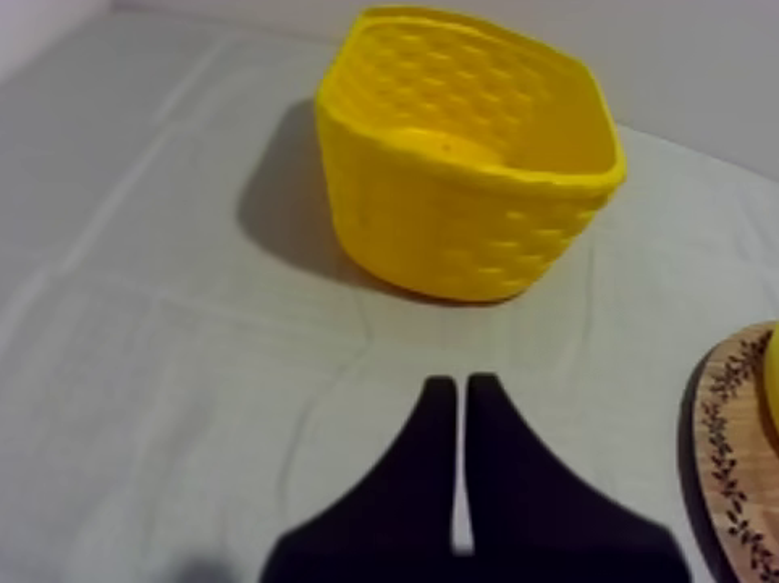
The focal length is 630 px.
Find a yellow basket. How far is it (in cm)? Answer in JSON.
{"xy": [511, 147], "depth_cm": 53.9}
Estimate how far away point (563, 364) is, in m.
0.401
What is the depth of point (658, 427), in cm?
37.9
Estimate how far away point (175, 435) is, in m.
0.289
